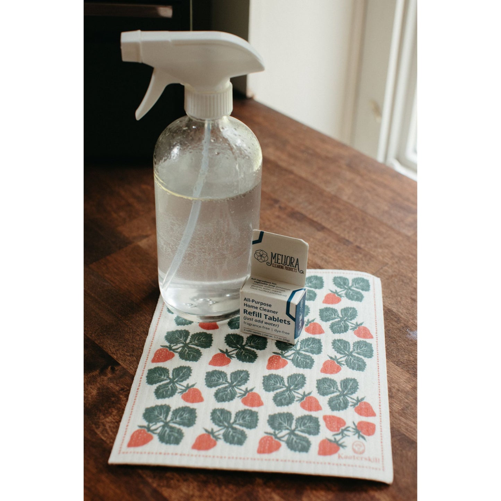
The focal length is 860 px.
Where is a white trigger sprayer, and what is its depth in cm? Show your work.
Location: (201, 169)
Edges: (193, 32), (211, 319)
Size in pixels = √((211 - 193)² + (319 - 32)²) = 288 px
Physical size ≈ 19.3 cm
Depth = focal length · physical size / size in pixels = 860 · 19.3 / 288 = 57.6 cm
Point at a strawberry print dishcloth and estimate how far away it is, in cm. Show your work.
Location: (267, 389)
Edges: (123, 416), (386, 370)
Size in pixels = √((386 - 123)² + (416 - 370)²) = 267 px
Physical size ≈ 17.7 cm
Depth = focal length · physical size / size in pixels = 860 · 17.7 / 267 = 57.0 cm
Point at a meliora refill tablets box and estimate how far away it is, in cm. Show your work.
Location: (275, 287)
Edges: (271, 337), (279, 235)
Size in pixels = √((279 - 271)² + (337 - 235)²) = 102 px
Physical size ≈ 7.1 cm
Depth = focal length · physical size / size in pixels = 860 · 7.1 / 102 = 59.9 cm
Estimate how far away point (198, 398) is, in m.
0.567
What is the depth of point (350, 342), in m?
0.611
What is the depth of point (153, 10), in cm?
72.7
